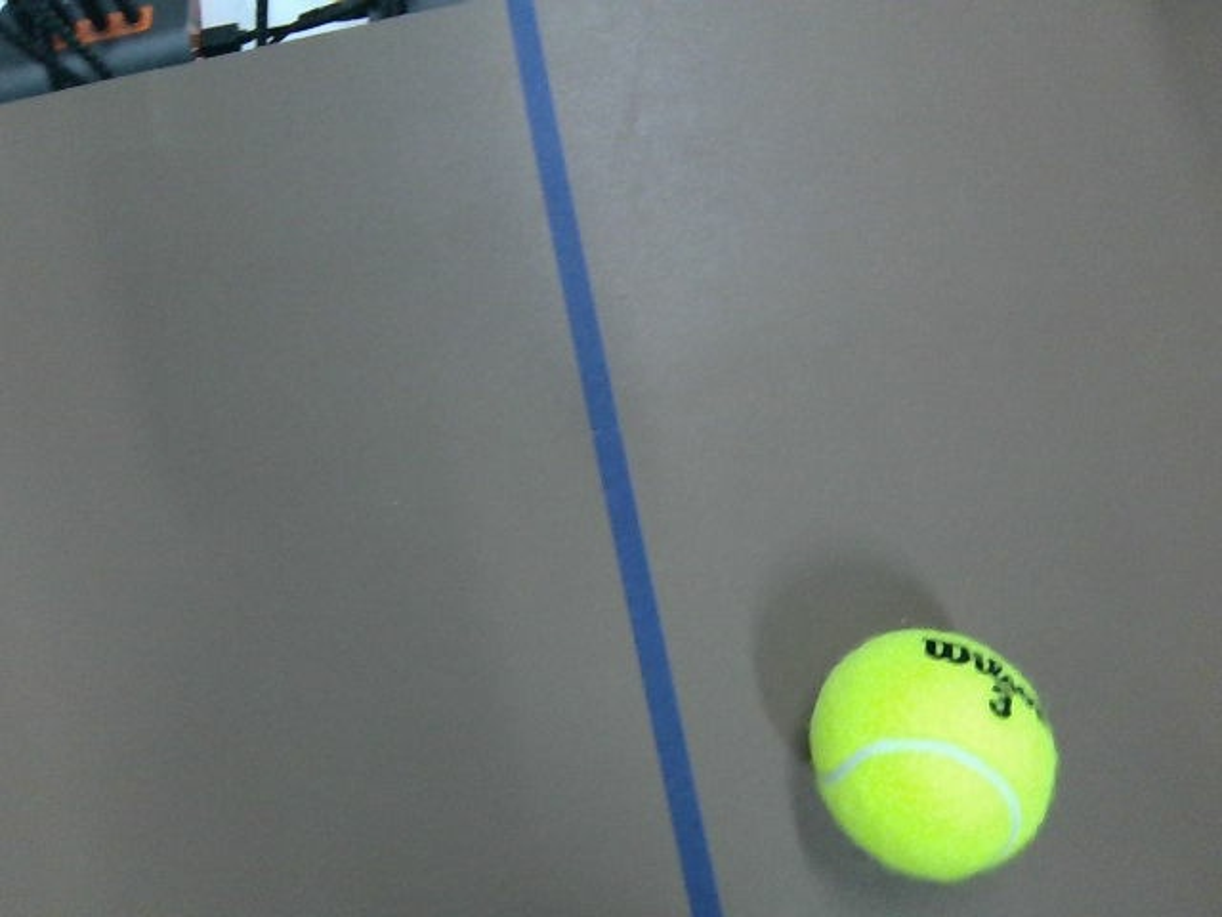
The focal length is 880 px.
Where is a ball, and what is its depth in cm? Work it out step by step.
Pixel: (930, 734)
Opposite edges: (850, 837), (1017, 669)
Size in the image = sqrt((1017 - 850)^2 + (837 - 669)^2) = 237 px
Real size ≈ 7.2 cm
Distance from the camera = focal length * real size / size in the image = 880 * 7.2 / 237 = 26.7 cm
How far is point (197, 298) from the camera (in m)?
0.326
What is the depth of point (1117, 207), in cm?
33.7
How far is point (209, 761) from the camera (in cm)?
30.5
